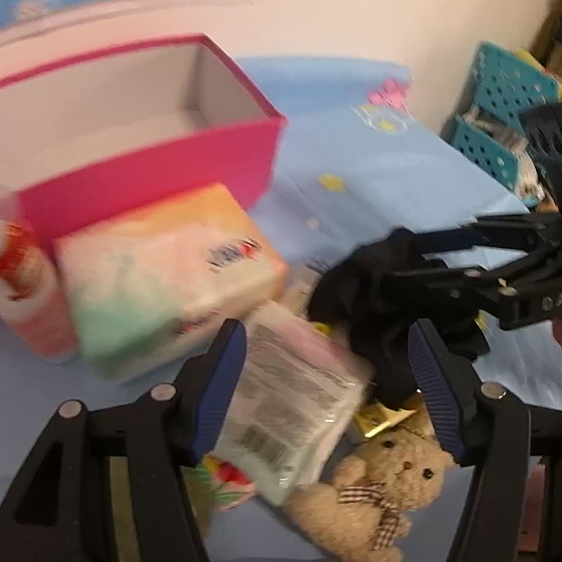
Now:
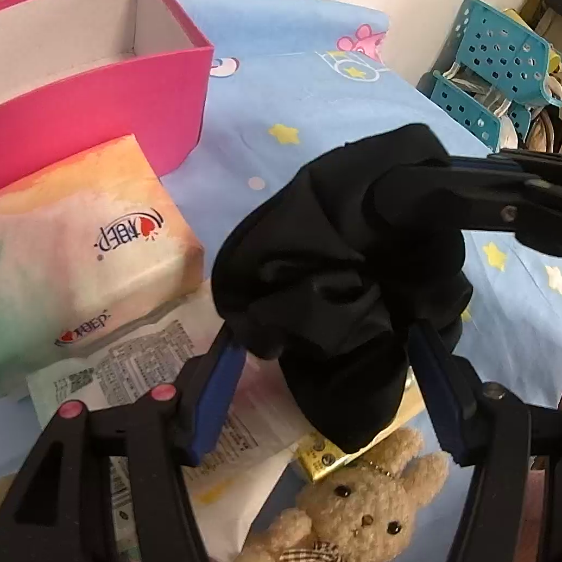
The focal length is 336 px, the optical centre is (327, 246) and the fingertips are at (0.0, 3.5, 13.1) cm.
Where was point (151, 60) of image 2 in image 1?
[234, 129]
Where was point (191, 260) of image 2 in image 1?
[282, 276]
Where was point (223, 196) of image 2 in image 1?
[291, 230]
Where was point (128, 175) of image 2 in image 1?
[227, 213]
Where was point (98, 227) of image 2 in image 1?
[210, 249]
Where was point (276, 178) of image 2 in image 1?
[329, 220]
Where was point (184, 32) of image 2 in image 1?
[256, 103]
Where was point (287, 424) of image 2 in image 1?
[350, 390]
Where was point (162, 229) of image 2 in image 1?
[259, 252]
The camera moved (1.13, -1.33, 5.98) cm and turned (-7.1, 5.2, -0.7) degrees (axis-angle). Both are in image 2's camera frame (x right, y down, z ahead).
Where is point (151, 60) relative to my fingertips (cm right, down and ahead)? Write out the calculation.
Same point in image 1: (234, 129)
Lens distortion: too large to triangulate
Depth: about 12.2 cm
Right of the camera: about -8.1 cm
Down from the camera: about -8.6 cm
Offset = (right, down, depth) - fingertips = (-8.1, -8.6, 12.2) - (0.0, 3.5, 13.1) = (-8.1, -12.1, -0.9) cm
If I closed now, would that point be between the fingertips? no
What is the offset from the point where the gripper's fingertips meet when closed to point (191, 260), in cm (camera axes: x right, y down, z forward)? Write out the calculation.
Same point in image 1: (282, 276)
Lens distortion: too large to triangulate
Depth: about 12.9 cm
Right of the camera: about -5.5 cm
Down from the camera: about 0.6 cm
Offset = (right, down, depth) - fingertips = (-5.5, 0.6, 12.9) - (0.0, 3.5, 13.1) = (-5.5, -2.9, -0.2) cm
If I closed now, would that point be between the fingertips? no
